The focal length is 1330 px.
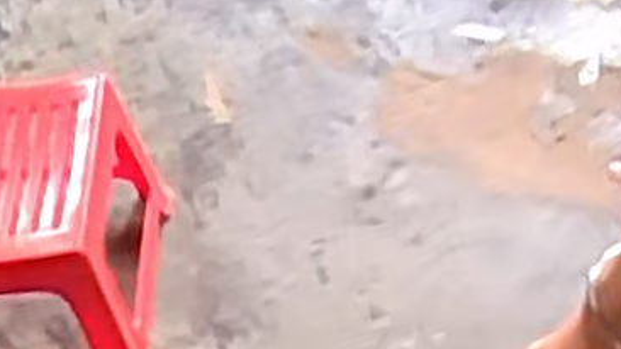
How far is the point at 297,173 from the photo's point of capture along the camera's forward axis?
1690 millimetres

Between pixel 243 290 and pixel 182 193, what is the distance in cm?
17.4

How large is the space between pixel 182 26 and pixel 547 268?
622mm

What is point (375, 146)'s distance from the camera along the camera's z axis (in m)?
1.706

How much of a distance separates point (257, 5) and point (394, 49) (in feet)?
0.716

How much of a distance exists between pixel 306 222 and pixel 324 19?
0.330 meters

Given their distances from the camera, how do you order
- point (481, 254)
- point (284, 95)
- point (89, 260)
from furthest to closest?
point (284, 95) → point (481, 254) → point (89, 260)

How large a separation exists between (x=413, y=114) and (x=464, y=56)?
0.107 m

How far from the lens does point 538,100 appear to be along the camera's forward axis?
1.724 metres

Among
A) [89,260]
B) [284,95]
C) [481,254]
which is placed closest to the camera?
[89,260]

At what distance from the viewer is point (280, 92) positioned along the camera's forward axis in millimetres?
1768

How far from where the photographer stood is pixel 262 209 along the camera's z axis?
5.461 feet

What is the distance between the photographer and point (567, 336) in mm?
701

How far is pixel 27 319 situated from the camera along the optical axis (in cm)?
159.2

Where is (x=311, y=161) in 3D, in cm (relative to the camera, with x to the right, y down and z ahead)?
(0.1, -1.6, 169.5)

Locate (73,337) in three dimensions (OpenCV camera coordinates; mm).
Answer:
(-284, 197, 1601)

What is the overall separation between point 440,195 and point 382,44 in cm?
24.3

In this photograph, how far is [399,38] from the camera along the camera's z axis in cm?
179.4

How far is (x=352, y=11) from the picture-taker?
6.017 ft

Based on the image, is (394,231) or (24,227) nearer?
(24,227)

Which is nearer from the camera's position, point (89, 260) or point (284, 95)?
point (89, 260)

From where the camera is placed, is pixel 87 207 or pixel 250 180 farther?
pixel 250 180

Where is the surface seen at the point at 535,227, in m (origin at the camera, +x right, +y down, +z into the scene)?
(0.266, 0.063, 1.617)
